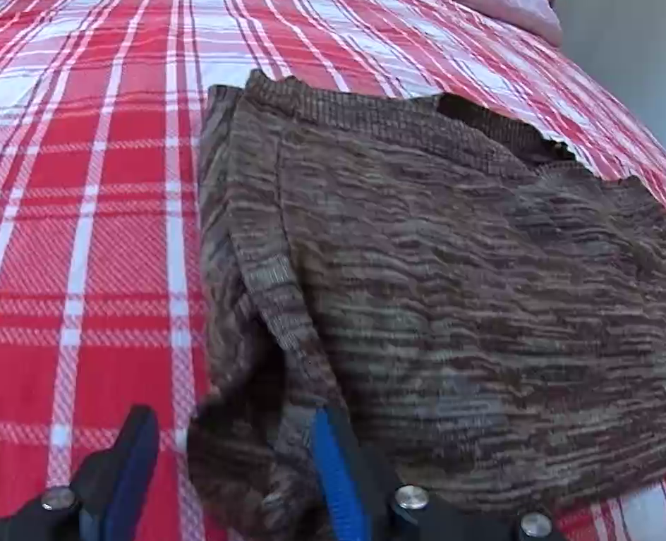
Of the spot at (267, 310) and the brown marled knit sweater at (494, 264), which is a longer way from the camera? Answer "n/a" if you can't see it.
The brown marled knit sweater at (494, 264)
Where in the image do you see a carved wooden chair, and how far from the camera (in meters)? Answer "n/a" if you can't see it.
n/a
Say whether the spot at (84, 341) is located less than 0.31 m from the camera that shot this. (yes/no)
Yes
